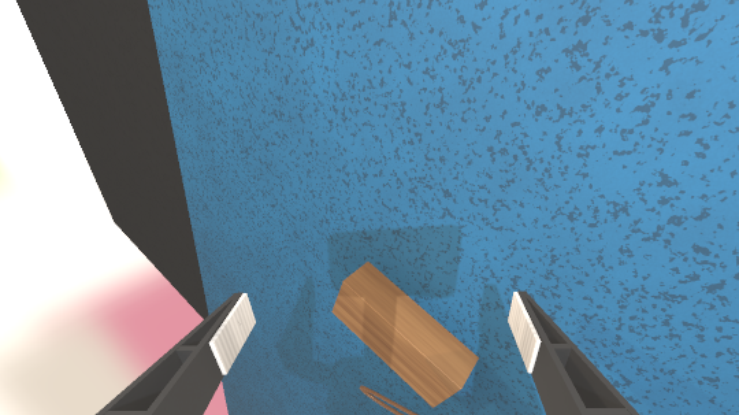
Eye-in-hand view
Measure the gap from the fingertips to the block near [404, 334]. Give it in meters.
0.072 m
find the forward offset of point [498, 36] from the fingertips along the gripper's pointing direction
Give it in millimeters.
37 mm
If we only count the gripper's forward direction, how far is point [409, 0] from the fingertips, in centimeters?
5.8 cm
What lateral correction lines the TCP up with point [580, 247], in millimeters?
right: 80 mm
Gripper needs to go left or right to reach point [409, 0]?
right
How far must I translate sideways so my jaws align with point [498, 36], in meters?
right: 0.042 m
